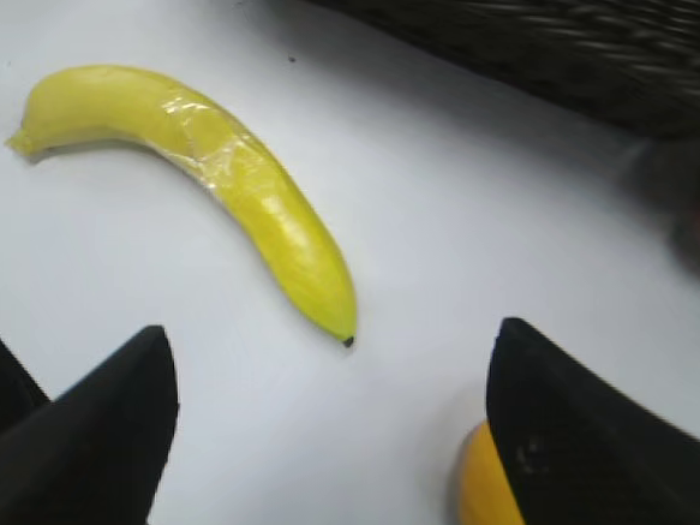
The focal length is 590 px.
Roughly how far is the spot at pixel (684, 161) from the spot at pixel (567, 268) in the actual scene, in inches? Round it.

3

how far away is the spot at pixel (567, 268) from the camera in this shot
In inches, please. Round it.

11

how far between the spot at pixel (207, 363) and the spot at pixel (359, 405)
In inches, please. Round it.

3

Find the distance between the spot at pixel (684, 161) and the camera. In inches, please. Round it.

11

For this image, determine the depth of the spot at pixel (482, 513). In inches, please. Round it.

9

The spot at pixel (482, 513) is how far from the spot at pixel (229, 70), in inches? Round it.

9

